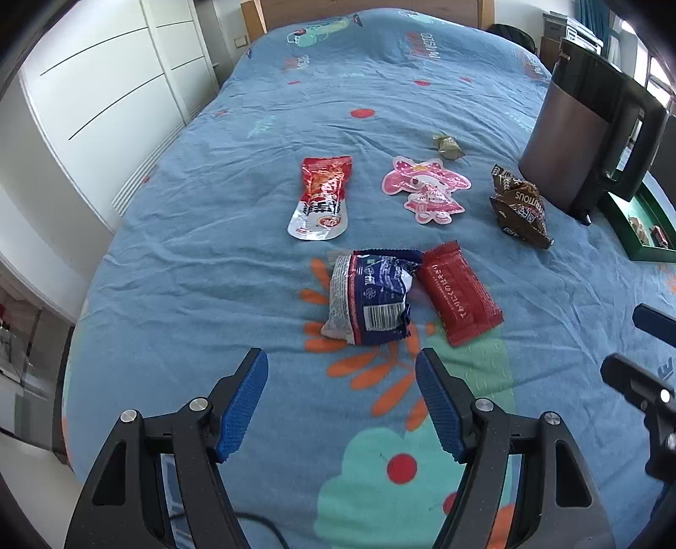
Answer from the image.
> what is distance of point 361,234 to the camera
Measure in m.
Approximately 0.245 m
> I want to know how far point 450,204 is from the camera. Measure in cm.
Approximately 24.5 cm
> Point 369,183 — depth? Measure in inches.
Approximately 11.2 in
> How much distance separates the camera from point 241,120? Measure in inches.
Approximately 18.7 in
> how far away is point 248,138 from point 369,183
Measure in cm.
Approximately 27.7 cm
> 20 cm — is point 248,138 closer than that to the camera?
No
